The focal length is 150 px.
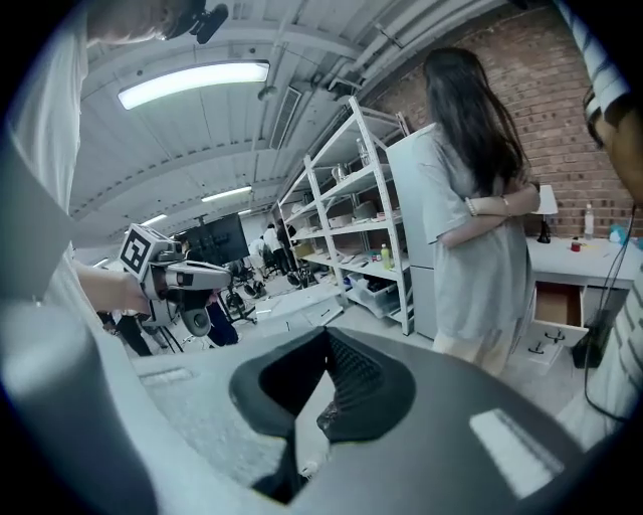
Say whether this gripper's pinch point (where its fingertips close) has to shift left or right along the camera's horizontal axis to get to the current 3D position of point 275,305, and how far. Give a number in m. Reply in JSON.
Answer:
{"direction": "left", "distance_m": 0.577}

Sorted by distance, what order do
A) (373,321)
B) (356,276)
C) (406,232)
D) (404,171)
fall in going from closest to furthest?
(404,171) → (406,232) → (373,321) → (356,276)

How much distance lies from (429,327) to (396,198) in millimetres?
1333

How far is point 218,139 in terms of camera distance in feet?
5.624

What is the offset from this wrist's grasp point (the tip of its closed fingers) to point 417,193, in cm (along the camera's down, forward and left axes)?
(-42.0, 70.7, -57.3)

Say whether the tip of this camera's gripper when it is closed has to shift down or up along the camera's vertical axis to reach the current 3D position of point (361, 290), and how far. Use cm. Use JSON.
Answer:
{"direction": "down", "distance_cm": 33.6}

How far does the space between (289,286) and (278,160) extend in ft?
9.781

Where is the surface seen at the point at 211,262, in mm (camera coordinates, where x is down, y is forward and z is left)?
(132, 2016, 1747)

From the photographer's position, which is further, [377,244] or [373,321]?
[377,244]

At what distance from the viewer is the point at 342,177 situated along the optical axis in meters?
1.397

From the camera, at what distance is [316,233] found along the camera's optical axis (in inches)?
84.05

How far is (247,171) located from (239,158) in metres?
0.683

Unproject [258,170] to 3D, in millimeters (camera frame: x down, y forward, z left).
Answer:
(-2099, 3385, 1680)

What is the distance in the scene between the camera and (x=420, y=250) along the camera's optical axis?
92.8 cm

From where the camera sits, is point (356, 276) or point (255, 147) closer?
point (356, 276)

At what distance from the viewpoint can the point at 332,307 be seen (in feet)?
5.787

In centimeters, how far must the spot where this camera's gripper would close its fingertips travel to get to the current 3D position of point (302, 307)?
161.5

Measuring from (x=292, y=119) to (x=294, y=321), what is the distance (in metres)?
2.559

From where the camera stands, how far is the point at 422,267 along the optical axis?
0.946 meters

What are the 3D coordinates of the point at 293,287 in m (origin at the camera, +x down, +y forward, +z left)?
(0.732, 3.210, 0.678)

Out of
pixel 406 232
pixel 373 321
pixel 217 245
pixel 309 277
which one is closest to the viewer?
pixel 406 232

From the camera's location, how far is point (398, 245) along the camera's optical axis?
40.67 inches

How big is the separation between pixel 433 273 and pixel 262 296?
3.176 metres

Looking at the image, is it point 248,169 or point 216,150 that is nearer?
point 216,150

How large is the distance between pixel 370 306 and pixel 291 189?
7.062 feet

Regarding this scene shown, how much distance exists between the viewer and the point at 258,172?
3.487 metres

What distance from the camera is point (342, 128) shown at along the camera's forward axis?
1.027 m
